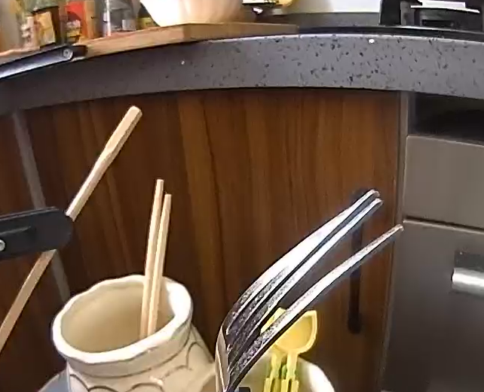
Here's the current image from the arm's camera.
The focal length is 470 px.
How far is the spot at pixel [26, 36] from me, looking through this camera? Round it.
0.85 m.
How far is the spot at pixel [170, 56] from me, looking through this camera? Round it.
0.41 m.
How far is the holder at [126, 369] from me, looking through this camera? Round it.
0.22 m.
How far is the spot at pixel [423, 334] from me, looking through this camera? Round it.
0.43 m.
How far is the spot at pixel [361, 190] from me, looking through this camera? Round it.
0.41 m.
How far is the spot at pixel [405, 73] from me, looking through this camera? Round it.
0.33 m.
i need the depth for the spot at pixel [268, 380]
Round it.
0.25 m.
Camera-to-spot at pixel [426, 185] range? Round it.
0.38 m.
